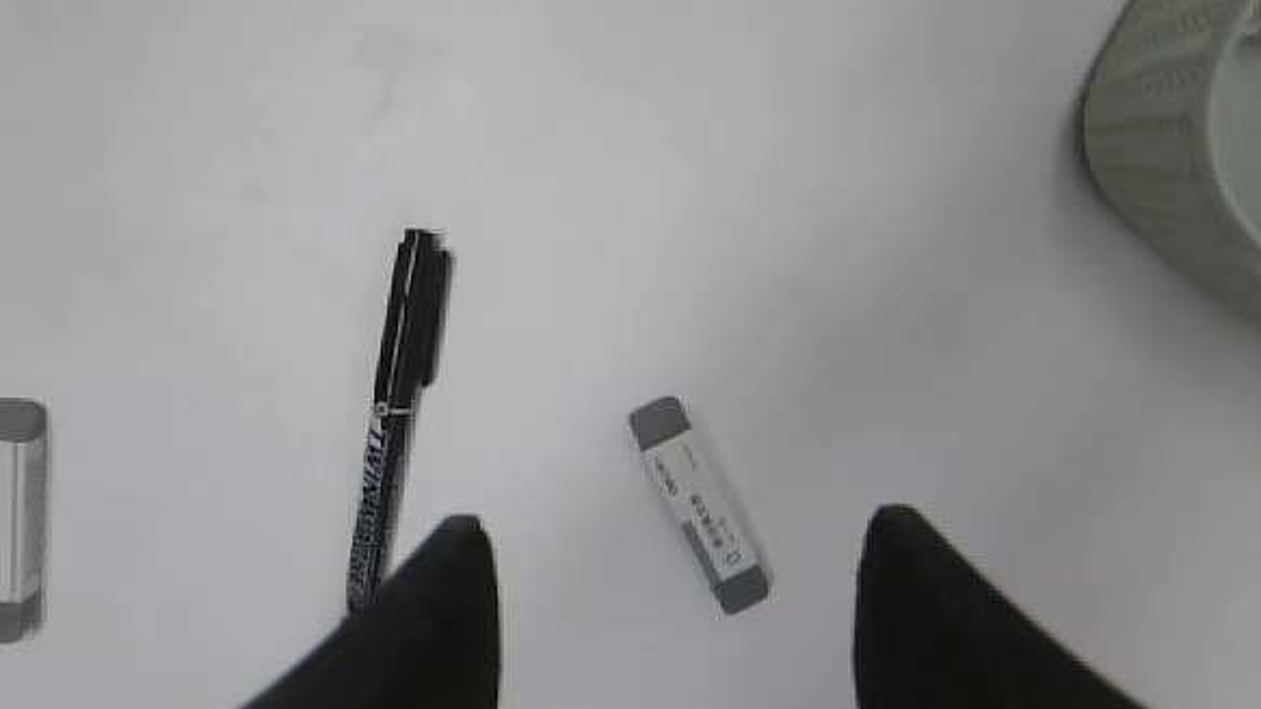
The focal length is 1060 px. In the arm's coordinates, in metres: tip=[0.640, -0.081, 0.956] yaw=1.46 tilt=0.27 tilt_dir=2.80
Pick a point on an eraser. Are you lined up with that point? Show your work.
Eraser: pixel (714, 526)
Where the gripper would land: (633, 360)
Offset right in the image ≈ 0.022 m
Offset up in the image ≈ -0.047 m
Image right, in the arm's axes = (cos(yaw), sin(yaw)) = (cos(1.46), sin(1.46)) = (0.111, 0.994)
Image up, in the arm's axes = (-sin(yaw), cos(yaw)) = (-0.994, 0.111)
Move = offset right * image right + offset up * image up = 0.022 * (0.111, 0.994) + (-0.047) * (-0.994, 0.111) = (0.049, 0.017) m
Goal = tip + move = (0.640, -0.081) + (0.049, 0.017) = (0.689, -0.064) m
Distance to move = sqrt(0.049^2 + 0.017^2) = 0.052 m
Lined up (within 0.02 m)? 0.052 >= 0.02, so no
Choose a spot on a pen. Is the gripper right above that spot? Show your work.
Pen: pixel (412, 338)
Where the gripper would land: (633, 360)
Offset right in the image ≈ -0.059 m
Offset up in the image ≈ 0.008 m
Image right, in the arm's axes = (cos(yaw), sin(yaw)) = (cos(1.46), sin(1.46)) = (0.111, 0.994)
Image up, in the arm's axes = (-sin(yaw), cos(yaw)) = (-0.994, 0.111)
Move = offset right * image right + offset up * image up = -0.059 * (0.111, 0.994) + 0.008 * (-0.994, 0.111) = (-0.015, -0.058) m
Goal = tip + move = (0.640, -0.081) + (-0.015, -0.058) = (0.625, -0.139) m
Distance to move = sqrt((-0.015)^2 + (-0.058)^2) = 0.060 m
Lined up (within 0.02 m)? 0.060 >= 0.02, so no
